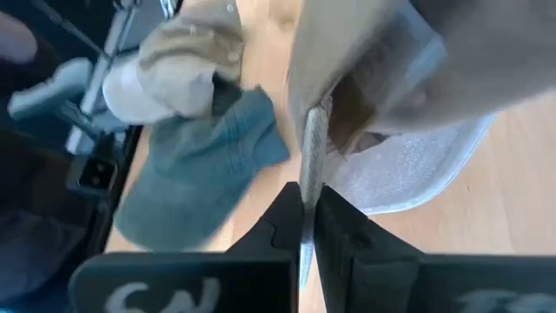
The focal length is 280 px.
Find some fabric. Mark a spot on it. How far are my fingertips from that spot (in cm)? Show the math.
Where the fingertips would meet: at (304, 204), depth ≈ 10.9 cm
Fabric: at (209, 152), depth ≈ 29.1 cm
Ahead = object depth - fingertip depth = 29.1 - 10.9 = 18.2 cm
Right of the fingertips ≈ -8.0 cm
Down from the fingertips ≈ -2.3 cm
Total distance = √(ahead² + right² + down²) = √(18.2² + (-8.0)² + (-2.3)²) = 20.0 cm
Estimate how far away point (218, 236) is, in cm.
29.7
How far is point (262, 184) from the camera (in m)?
0.30
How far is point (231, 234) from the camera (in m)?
0.29
